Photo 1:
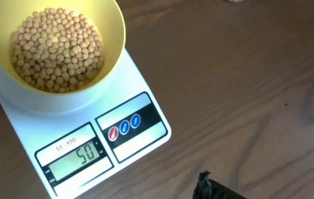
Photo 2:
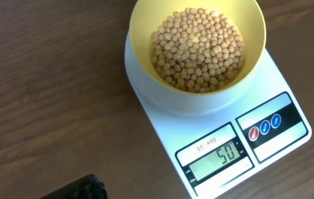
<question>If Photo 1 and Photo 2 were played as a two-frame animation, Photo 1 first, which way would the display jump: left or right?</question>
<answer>right</answer>
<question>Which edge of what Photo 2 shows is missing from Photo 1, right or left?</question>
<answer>left</answer>
